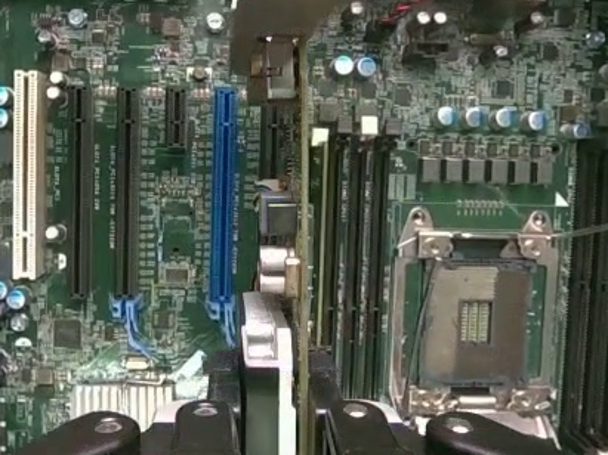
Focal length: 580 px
Give me the depth of the spot at pixel (147, 46). Report lengths in millimetres.
about 240 millimetres
How far is the spot at pixel (422, 167) from where the picture was taken (millimetres)?
about 261 millimetres
The spot at pixel (105, 58) to the spot at pixel (422, 167), how far (millimetres)?
about 145 millimetres
Estimate the true distance between the spot at pixel (90, 344) and the spot at pixel (92, 362). Report lengths in millimetres.
about 8 millimetres
